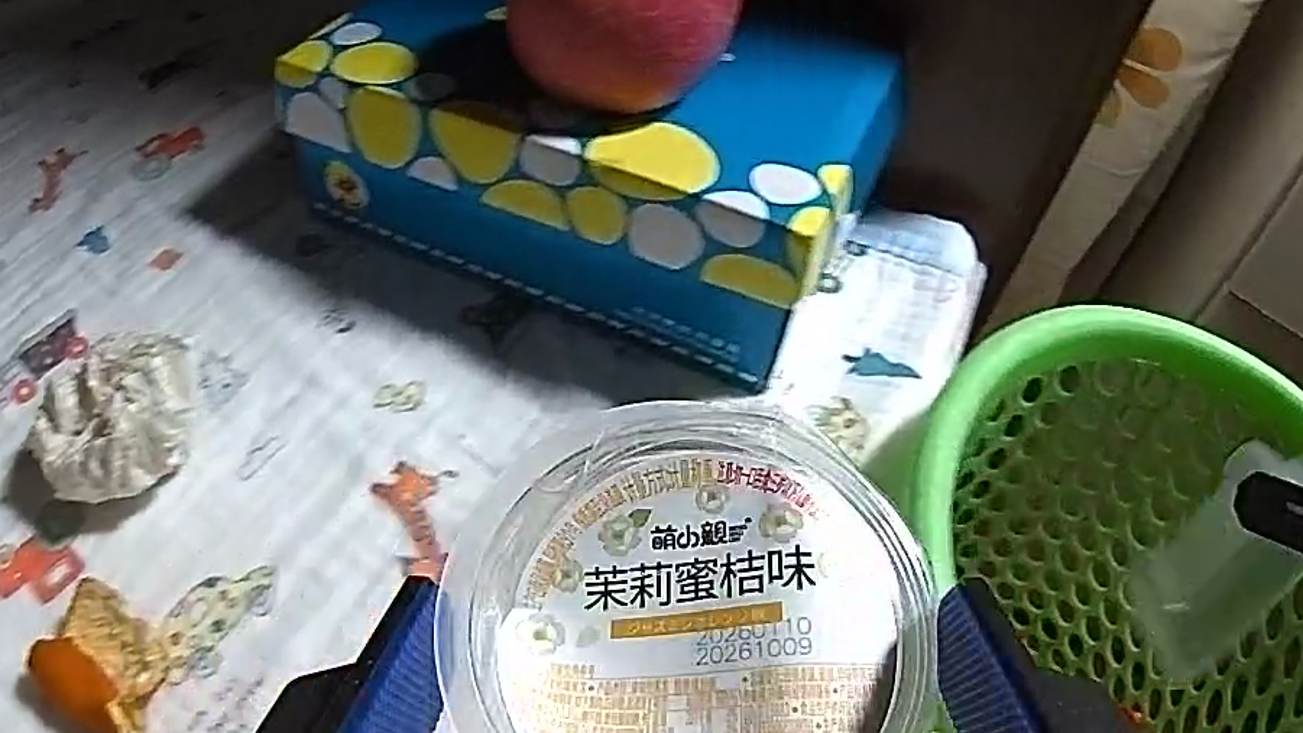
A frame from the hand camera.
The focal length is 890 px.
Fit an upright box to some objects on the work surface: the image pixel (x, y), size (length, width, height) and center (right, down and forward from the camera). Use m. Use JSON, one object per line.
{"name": "crumpled white paper", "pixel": [114, 422], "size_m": [0.061, 0.045, 0.053], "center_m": [-0.180, 0.023, 0.263]}

